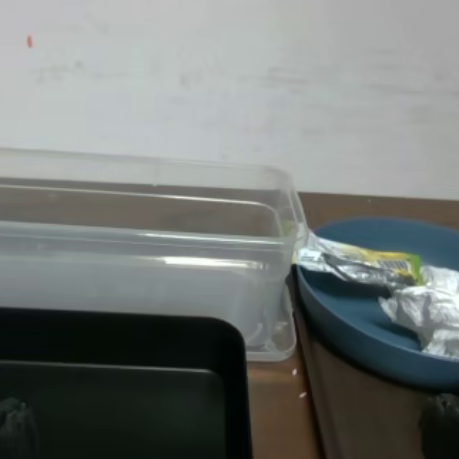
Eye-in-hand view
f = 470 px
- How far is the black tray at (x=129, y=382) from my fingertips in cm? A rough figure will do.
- 23 cm.
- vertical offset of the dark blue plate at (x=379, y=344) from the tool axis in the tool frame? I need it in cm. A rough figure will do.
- Down 11 cm.
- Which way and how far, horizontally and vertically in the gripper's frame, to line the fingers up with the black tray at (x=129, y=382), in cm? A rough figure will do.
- Left 7 cm, then down 14 cm.
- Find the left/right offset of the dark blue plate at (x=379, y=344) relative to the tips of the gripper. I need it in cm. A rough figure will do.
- Right 10 cm.
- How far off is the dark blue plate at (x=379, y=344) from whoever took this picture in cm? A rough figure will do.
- 30 cm.
